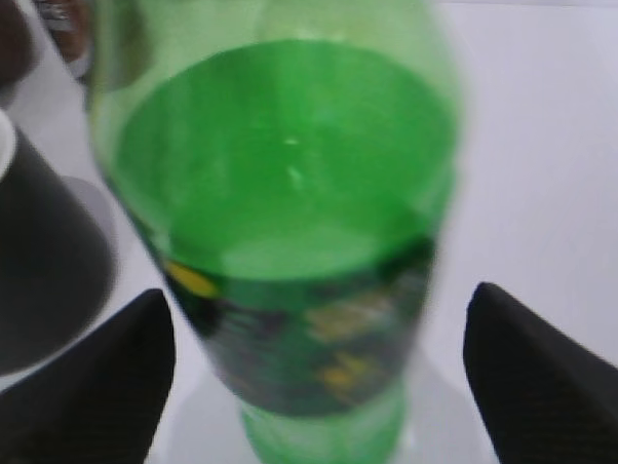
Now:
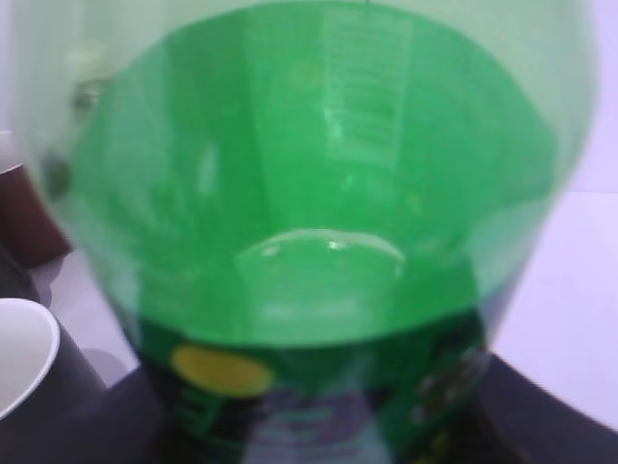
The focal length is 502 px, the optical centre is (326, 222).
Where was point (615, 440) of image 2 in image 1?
on the gripper
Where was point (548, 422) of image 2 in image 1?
on the gripper
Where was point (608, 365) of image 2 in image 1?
out of view
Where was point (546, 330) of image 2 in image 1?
[611, 150]
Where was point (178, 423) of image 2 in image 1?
on the gripper
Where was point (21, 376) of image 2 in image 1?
out of view
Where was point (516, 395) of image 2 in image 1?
on the gripper
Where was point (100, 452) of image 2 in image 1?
on the gripper
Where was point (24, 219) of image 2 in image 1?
out of view
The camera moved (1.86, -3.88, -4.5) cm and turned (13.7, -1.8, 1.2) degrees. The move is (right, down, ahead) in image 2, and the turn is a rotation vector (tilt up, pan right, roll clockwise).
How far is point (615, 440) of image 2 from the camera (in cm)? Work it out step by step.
Same point in image 1: it moves with the camera, so can't triangulate
Depth ~ 6.3 cm
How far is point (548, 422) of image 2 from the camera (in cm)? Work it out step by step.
Same point in image 1: it moves with the camera, so can't triangulate
Depth ~ 6.8 cm
